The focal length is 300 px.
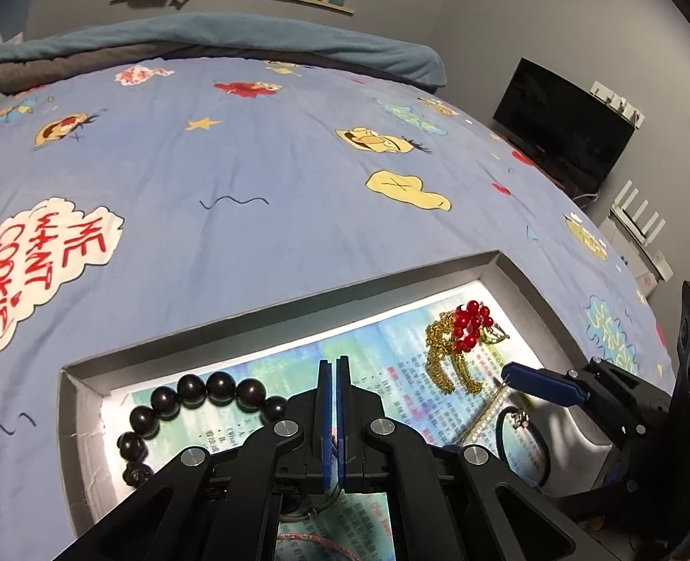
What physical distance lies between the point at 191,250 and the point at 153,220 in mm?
49

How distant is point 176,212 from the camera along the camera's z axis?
0.203 meters

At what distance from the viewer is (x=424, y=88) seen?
3.133 feet

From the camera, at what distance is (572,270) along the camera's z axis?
33.2 centimetres

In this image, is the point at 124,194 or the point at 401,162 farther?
the point at 401,162

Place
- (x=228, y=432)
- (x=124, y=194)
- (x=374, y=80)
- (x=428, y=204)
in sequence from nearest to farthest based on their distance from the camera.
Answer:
(x=228, y=432) < (x=124, y=194) < (x=428, y=204) < (x=374, y=80)

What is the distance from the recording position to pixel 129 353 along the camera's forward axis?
0.103 metres

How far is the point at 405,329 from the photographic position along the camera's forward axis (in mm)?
186

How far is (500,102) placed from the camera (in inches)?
51.05

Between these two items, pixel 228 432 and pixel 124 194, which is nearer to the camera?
pixel 228 432

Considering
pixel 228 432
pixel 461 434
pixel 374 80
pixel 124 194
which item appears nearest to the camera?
pixel 228 432

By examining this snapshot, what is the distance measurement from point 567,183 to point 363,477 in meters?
1.569

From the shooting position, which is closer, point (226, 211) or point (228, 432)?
point (228, 432)

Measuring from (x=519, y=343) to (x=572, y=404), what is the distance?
7.6 cm

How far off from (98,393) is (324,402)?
0.115 meters

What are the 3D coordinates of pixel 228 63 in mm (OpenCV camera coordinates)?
(-302, -590, 605)

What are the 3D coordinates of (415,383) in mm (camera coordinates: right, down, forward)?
(42, 59, 164)

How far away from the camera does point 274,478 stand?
6.1 cm

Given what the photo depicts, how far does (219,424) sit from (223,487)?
70 millimetres

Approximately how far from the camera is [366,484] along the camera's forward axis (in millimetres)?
63

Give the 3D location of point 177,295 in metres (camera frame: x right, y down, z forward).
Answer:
(-0.100, 0.008, 0.159)

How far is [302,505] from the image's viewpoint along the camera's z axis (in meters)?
0.105

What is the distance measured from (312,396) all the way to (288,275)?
109mm
